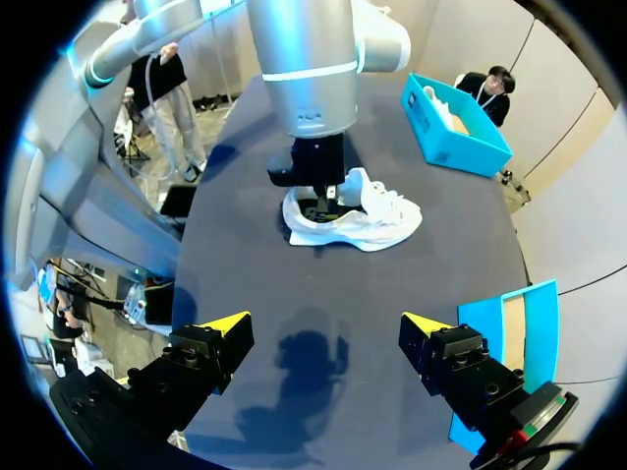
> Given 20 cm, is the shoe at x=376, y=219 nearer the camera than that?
No
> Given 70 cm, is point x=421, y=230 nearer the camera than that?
Yes
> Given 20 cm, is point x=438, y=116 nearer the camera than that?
No
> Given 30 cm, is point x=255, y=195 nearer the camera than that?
No
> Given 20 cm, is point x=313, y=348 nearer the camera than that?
No
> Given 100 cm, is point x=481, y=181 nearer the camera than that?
Yes
